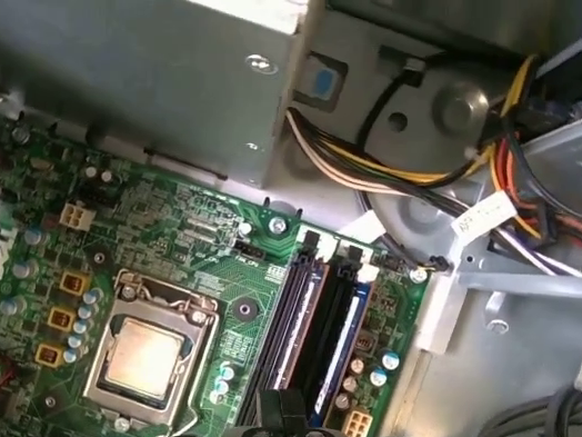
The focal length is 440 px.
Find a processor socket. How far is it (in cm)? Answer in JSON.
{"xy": [156, 344], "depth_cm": 20.9}
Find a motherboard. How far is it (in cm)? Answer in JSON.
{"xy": [126, 300], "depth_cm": 21.2}
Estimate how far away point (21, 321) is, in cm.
21.5
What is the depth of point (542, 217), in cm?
19.7
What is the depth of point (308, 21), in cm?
7.6
